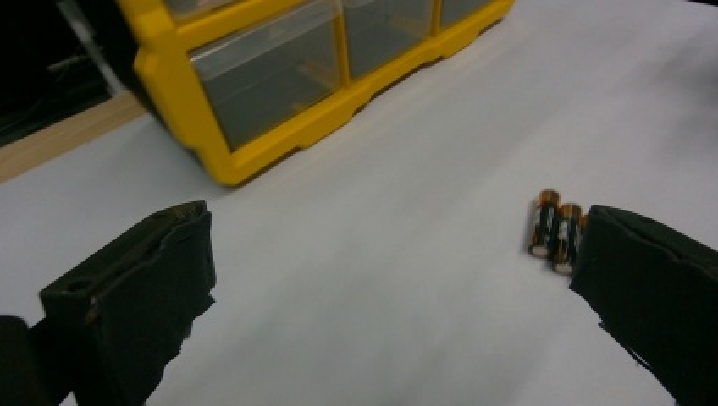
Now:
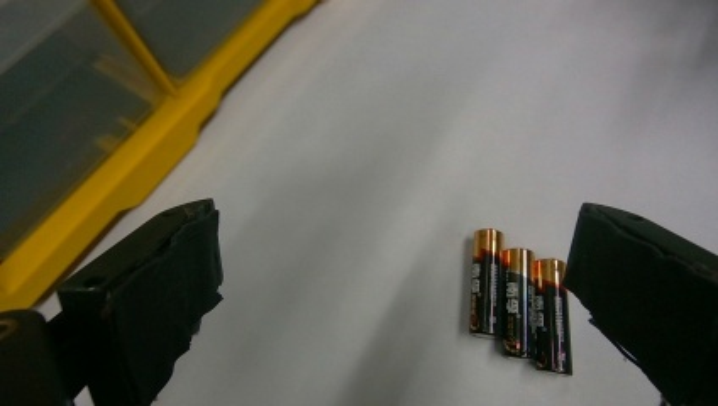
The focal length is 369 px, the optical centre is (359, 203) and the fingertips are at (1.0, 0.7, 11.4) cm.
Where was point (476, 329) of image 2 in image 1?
[535, 243]
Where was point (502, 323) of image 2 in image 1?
[553, 245]
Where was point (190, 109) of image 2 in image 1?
[354, 96]
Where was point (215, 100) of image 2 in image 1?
[368, 98]
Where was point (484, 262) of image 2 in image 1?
[544, 207]
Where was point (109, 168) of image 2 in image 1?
[296, 120]
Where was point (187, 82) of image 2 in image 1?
[357, 81]
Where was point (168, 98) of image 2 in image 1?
[342, 88]
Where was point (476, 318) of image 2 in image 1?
[535, 239]
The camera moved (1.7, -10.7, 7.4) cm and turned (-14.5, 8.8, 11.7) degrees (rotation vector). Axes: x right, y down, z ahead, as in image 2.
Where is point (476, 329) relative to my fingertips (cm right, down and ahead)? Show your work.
Same point in image 1: (535, 243)
Lens distortion: small
Without the rotation = (535, 243) rotated by (14.5, -8.8, -11.7) degrees = (467, 120)
Parallax in y = 120 - 329 = -209 px
Pixels from centre = 120 - 203 = -83 px
Depth = (focal length * move down - pixels from centre * move ahead) / parallax = (369 * (-10.7) - (-83) * 7.4) / (-209) = (-3948.3 - (-614.2)) / (-209) = -3334.1 / (-209) = 16.0 cm
Right of the camera = (x - centre x) * depth / focal length = (476 - 359) * 16.0 / 369 = 5.1 cm
Down from the camera = (y - centre y) * depth / focal length = (329 - 203) * 16.0 / 369 = 5.5 cm
Offset = (right, down, depth) - fingertips = (5.1, 5.5, 16.0) - (1.0, 0.7, 11.4) = (4.1, 4.8, 4.6) cm
Would closing now pinch that exact spot? no
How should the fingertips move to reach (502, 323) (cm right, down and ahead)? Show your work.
Same point in image 1: (553, 245)
Lens distortion: small
Without the rotation = (553, 245) rotated by (14.5, -8.8, -11.7) degrees = (483, 119)
Parallax in y = 119 - 323 = -204 px
Pixels from centre = 119 - 203 = -84 px
Depth = (focal length * move down - pixels from centre * move ahead) / parallax = (369 * (-10.7) - (-84) * 7.4) / (-204) = (-3948.3 - (-621.6)) / (-204) = -3326.7 / (-204) = 16.3 cm
Right of the camera = (x - centre x) * depth / focal length = (502 - 359) * 16.3 / 369 = 6.3 cm
Down from the camera = (y - centre y) * depth / focal length = (323 - 203) * 16.3 / 369 = 5.3 cm
Offset = (right, down, depth) - fingertips = (6.3, 5.3, 16.3) - (1.0, 0.7, 11.4) = (5.3, 4.6, 4.9) cm
Would closing now pinch that exact spot? no
